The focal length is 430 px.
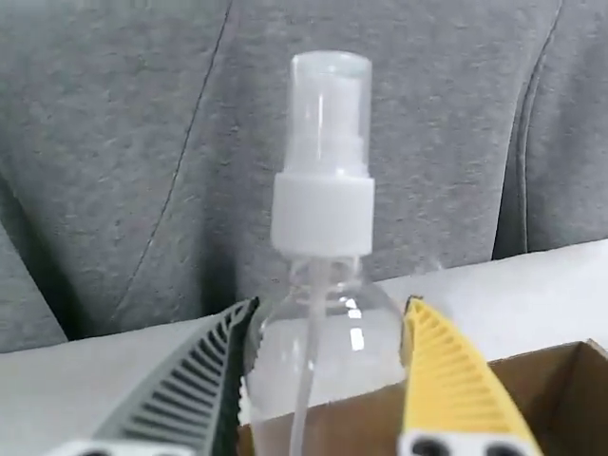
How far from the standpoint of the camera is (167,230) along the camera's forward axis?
0.246 meters

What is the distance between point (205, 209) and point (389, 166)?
11.0 cm

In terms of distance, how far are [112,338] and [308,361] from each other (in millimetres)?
216

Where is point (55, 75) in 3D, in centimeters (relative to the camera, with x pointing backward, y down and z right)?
(-18.9, -6.7, -11.0)

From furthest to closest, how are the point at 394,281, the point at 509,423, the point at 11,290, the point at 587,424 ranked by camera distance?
1. the point at 394,281
2. the point at 11,290
3. the point at 587,424
4. the point at 509,423

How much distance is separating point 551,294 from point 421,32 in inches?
7.88

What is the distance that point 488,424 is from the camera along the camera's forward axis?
0.078 metres

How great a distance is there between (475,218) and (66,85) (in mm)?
252

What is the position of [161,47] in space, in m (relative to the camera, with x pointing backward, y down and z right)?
(-0.190, -0.080, -0.064)

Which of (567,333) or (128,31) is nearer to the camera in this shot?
(128,31)

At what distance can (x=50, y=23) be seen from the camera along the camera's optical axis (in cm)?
17.9

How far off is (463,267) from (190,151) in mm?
217

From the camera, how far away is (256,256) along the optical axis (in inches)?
10.50

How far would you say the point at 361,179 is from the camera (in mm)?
98

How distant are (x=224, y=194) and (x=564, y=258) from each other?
266 mm

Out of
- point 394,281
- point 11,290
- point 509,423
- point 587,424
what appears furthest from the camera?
point 394,281

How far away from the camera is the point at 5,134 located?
19.9 centimetres

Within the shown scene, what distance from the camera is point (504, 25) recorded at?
223mm

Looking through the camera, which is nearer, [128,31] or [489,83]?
[128,31]

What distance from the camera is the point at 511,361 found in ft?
0.582

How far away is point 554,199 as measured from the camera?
0.313 meters

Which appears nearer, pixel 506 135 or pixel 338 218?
pixel 338 218

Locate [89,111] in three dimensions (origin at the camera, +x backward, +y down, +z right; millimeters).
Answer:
(-200, -54, -100)
